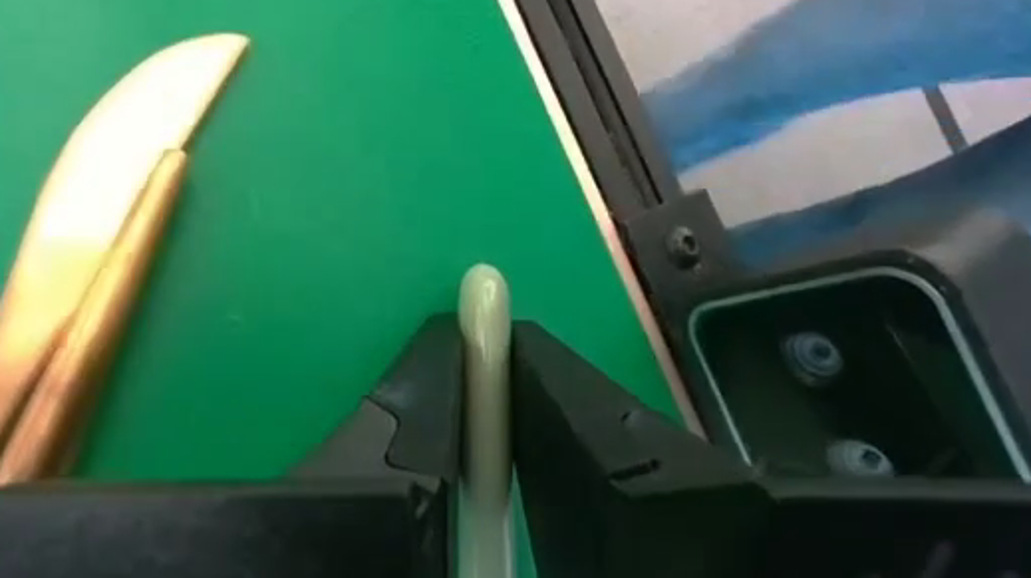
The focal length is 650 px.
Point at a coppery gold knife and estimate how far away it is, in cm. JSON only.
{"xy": [106, 197], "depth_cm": 8.8}
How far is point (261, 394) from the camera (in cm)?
9.4
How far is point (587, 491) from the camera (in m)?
0.068
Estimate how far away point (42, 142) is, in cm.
8.8
